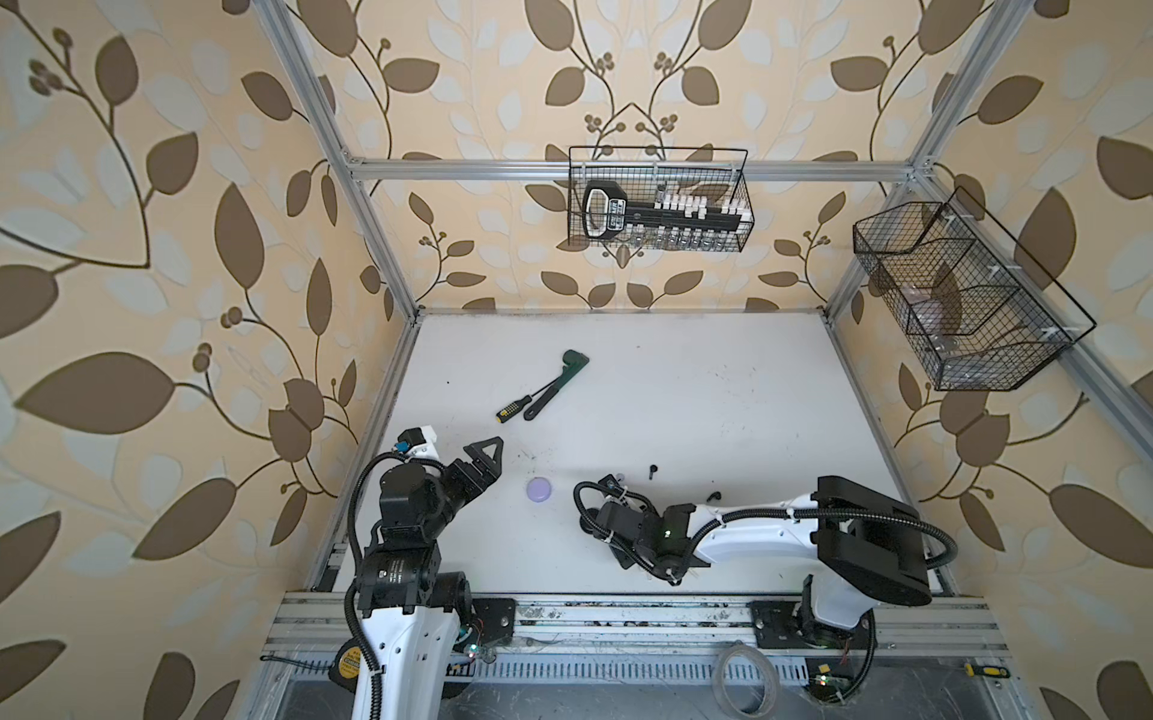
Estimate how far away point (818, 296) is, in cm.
123.0
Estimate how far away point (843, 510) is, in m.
0.506
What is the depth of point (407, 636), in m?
0.487
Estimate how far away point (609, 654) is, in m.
0.727
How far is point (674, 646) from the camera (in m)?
0.740
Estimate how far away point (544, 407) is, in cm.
103.4
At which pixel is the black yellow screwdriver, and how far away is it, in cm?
(513, 407), 100.8 cm
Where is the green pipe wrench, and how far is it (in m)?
(575, 362), 1.097 m
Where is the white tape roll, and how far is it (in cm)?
(719, 665), 67.8 cm
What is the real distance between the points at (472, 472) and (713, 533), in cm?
35.2
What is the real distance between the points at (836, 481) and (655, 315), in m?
0.799
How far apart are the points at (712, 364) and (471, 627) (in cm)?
76.2
